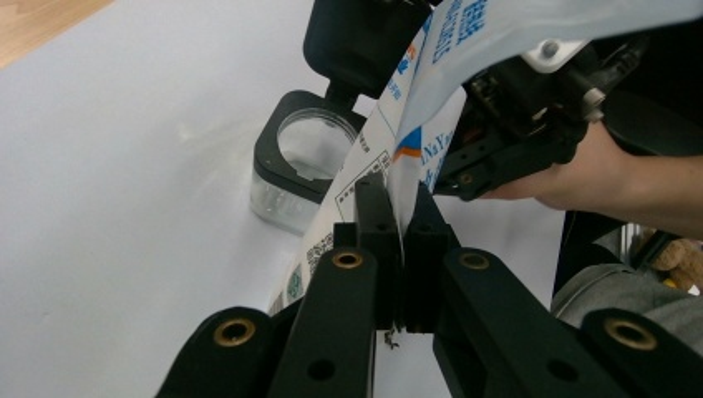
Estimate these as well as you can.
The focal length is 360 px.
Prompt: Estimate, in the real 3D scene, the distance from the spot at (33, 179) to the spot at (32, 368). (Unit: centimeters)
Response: ~13 centimeters

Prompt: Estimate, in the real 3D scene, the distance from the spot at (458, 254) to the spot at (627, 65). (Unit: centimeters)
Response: ~14 centimeters

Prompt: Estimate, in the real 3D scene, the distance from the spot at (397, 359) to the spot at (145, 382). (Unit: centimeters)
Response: ~17 centimeters

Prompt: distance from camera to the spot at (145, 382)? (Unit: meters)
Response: ~0.22 meters

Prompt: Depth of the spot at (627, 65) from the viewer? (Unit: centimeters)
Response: ~15 centimeters

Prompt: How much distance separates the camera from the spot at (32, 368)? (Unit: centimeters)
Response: ~21 centimeters

